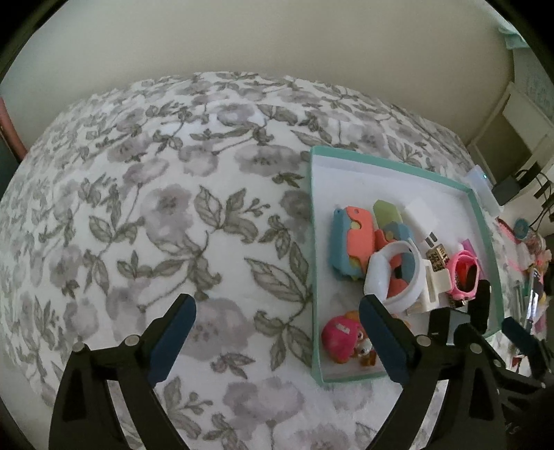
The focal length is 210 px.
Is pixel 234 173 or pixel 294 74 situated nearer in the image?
pixel 234 173

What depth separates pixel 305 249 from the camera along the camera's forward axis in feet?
0.661

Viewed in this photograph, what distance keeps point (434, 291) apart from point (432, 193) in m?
0.167

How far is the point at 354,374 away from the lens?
0.497ft

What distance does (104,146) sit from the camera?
248 millimetres

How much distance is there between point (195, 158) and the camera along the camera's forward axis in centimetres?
23.9

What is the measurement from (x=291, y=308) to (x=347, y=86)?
1.599 ft

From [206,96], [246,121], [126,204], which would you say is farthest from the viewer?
[206,96]

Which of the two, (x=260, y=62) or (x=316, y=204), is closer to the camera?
(x=316, y=204)

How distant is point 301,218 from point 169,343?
0.170m

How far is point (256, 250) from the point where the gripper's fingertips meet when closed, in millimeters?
72

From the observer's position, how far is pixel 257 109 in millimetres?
272

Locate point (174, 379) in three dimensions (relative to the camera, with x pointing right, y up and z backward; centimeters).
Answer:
(-8.8, -12.2, -13.8)

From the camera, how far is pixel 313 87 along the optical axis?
0.346 meters

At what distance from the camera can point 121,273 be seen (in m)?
0.172

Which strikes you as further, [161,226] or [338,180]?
[338,180]

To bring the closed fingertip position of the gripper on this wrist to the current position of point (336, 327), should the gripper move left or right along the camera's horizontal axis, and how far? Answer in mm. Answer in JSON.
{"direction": "right", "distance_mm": 44}

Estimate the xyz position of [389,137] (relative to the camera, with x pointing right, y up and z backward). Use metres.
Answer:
(0.181, 0.160, -0.278)

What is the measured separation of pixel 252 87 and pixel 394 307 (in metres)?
0.412

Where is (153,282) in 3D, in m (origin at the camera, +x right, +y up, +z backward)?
(-0.115, -0.042, -0.173)

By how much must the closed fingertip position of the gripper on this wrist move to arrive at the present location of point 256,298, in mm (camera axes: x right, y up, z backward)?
(-16, -17, -48)

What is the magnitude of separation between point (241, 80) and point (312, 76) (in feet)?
0.532

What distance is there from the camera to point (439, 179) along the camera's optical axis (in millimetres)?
236

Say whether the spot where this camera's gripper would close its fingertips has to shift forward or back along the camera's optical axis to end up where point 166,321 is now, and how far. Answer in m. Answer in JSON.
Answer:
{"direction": "back", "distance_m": 0.050}

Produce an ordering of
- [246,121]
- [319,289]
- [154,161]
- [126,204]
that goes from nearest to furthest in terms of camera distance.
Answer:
[319,289], [126,204], [154,161], [246,121]

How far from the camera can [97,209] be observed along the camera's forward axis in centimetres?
19.8

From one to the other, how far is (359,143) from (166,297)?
0.317m
